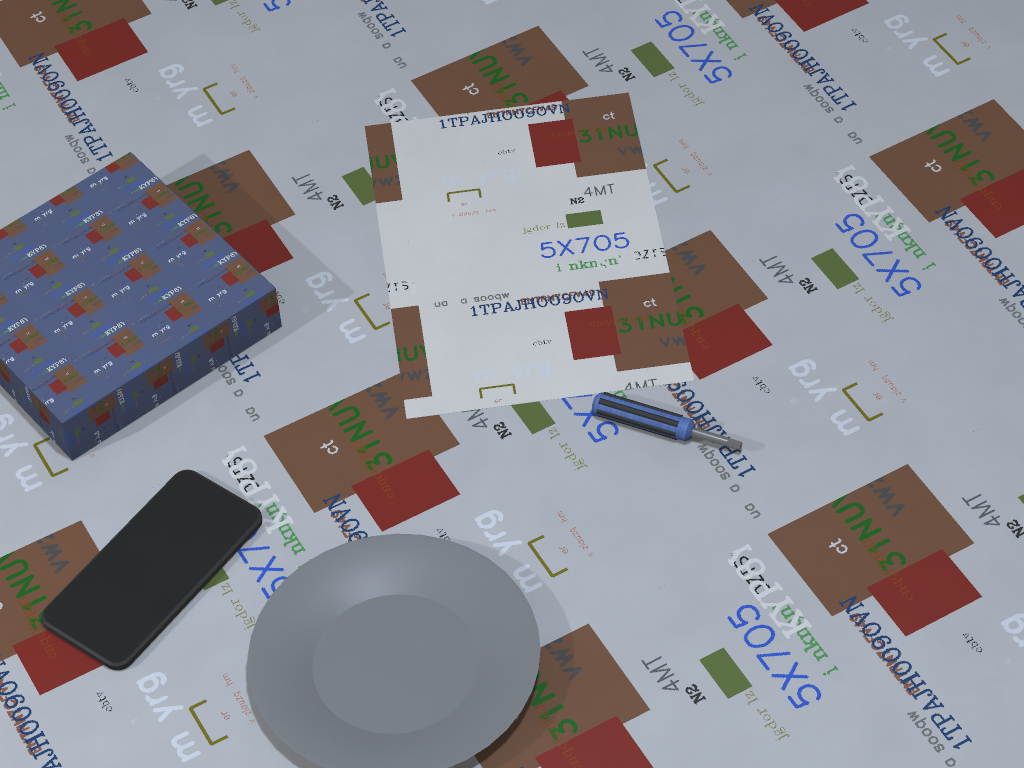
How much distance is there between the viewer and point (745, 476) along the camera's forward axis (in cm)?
200.7

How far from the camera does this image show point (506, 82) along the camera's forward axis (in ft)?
7.425

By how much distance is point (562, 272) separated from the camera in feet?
7.002

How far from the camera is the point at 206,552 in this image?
6.481 ft

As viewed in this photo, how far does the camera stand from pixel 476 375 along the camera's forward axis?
207.5 centimetres

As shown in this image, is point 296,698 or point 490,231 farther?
point 490,231

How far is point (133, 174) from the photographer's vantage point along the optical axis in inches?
84.84

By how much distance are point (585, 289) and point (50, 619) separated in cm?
47.1

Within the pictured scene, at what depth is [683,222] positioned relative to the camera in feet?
7.090

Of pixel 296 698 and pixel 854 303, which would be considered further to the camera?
pixel 854 303

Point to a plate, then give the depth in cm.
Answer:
(394, 654), 192.0 cm

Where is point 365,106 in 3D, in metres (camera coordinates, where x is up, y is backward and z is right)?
(0.219, -2.253, -0.116)

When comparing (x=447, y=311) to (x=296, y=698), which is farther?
(x=447, y=311)

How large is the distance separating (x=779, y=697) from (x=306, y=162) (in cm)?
60.4

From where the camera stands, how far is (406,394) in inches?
81.36

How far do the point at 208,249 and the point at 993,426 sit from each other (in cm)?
58.6

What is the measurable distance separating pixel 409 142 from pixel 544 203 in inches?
4.94

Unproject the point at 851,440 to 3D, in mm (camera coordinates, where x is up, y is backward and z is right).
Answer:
(-40, -2023, 241)

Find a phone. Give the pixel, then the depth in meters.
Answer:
[151, 569], 1.968 meters
